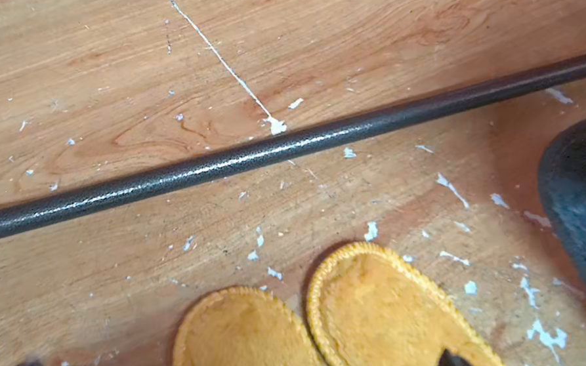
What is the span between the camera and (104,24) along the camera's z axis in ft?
0.922

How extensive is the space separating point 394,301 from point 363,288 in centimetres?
1.4

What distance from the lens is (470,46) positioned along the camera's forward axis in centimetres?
31.1

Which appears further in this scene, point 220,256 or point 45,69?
point 45,69

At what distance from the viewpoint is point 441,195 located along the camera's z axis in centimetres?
25.3

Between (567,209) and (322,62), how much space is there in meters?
0.150

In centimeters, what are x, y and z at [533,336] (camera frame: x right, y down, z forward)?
(10.4, 6.2, 22.5)

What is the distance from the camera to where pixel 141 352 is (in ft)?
0.640

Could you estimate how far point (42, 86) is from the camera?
0.251m

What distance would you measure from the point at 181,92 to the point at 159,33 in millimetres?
53

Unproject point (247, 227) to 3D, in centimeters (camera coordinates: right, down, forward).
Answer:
(-2.5, 2.1, 22.9)

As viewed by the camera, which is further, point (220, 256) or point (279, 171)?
point (279, 171)

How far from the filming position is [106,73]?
0.861 ft

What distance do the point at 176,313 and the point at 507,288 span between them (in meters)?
0.156

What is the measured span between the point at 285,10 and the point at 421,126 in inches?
4.71

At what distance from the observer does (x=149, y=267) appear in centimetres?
21.2

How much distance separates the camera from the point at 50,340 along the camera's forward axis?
7.50 inches

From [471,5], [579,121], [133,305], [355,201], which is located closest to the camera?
[133,305]

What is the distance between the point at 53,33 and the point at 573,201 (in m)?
0.322

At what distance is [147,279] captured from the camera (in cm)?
20.9

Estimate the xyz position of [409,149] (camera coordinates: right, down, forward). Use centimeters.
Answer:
(6.3, -2.0, 26.4)

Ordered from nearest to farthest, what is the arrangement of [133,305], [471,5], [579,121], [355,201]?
[133,305] < [355,201] < [579,121] < [471,5]

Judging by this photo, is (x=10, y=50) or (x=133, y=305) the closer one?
(x=133, y=305)
